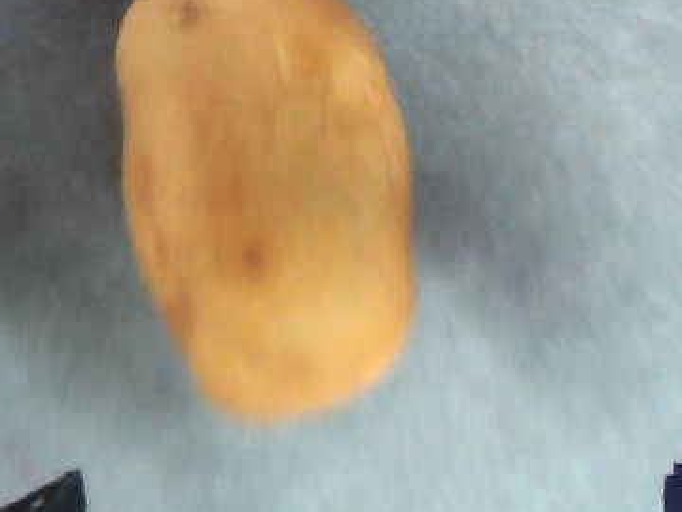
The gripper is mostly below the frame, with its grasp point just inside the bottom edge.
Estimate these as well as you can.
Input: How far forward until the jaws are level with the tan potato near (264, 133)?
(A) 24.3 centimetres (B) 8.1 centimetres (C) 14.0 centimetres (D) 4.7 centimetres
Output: D
